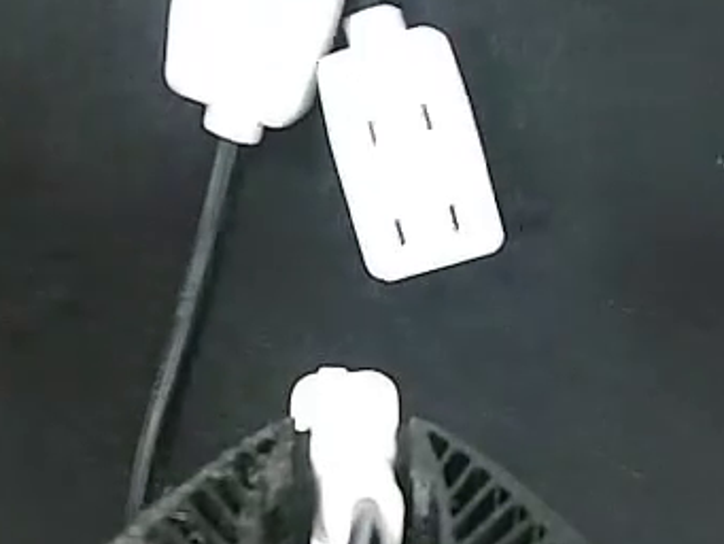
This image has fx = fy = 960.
Length of the slotted socket seen at (415, 177)? Reply in plain English.
Answer: The true length of the slotted socket seen at (415, 177), not its pixel size, is 57 mm.
To pick up the slotted socket seen at (415, 177), how wide is it across? Reply in plain English.
Answer: In reality, the slotted socket seen at (415, 177) is 32 mm wide.
I'd like to know the distance between the slotted socket seen at (415, 177) and the white block seen at (260, 3). Reply in plain English.
Answer: The actual distance between the slotted socket seen at (415, 177) and the white block seen at (260, 3) is close to 48 mm.
Along the viewing direction, how far away is the white block seen at (260, 3)? Reply in plain English.
Answer: The white block seen at (260, 3) has a depth from the camera of 199 mm.
